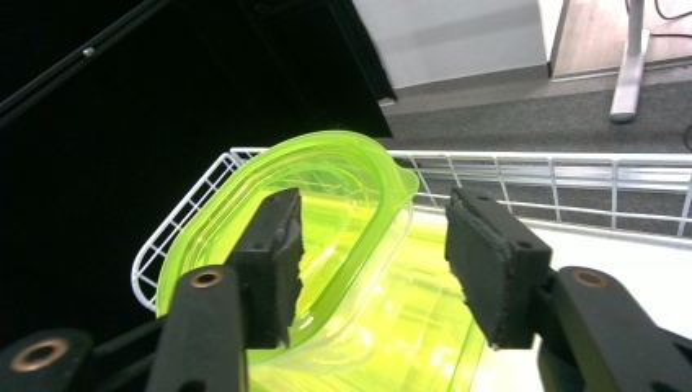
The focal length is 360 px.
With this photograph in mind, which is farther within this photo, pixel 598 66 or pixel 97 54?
pixel 598 66

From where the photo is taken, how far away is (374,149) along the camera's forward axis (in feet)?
0.460

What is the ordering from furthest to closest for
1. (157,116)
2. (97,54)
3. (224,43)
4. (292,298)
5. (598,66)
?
(598,66)
(224,43)
(157,116)
(97,54)
(292,298)

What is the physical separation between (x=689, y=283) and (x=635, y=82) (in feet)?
4.727

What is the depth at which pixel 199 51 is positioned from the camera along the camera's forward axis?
1.186m

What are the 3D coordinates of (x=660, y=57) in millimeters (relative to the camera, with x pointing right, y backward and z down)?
(1155, -1295, -505)

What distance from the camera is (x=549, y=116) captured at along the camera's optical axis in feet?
4.446

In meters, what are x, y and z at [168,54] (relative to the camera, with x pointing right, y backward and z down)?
(-0.555, -1.110, -0.443)

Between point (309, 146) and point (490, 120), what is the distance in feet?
4.895

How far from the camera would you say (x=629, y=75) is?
1257 mm

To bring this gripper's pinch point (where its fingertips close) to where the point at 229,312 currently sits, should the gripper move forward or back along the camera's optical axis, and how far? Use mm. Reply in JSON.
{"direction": "back", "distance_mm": 52}

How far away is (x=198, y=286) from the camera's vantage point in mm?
67

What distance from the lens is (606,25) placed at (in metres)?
1.551

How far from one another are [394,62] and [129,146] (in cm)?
130.3

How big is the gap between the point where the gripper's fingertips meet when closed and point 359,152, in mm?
43

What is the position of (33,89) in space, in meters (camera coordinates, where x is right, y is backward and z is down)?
(-0.762, -0.862, -0.260)

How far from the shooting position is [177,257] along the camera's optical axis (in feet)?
0.508

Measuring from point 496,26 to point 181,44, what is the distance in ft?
4.044

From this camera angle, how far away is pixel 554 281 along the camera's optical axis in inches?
2.69

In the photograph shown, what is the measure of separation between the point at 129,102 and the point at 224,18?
0.439 metres

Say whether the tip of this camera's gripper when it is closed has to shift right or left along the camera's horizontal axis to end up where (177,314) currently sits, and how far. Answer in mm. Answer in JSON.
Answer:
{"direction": "left", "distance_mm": 37}

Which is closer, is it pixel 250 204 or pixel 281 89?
pixel 250 204

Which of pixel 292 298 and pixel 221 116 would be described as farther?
pixel 221 116

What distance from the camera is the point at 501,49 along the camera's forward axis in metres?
1.546

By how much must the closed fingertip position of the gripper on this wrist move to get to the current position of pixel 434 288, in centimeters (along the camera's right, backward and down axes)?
(3.1, -4.6, 3.5)

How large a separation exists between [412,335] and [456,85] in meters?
1.791

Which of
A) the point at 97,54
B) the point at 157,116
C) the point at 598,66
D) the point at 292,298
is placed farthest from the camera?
the point at 598,66
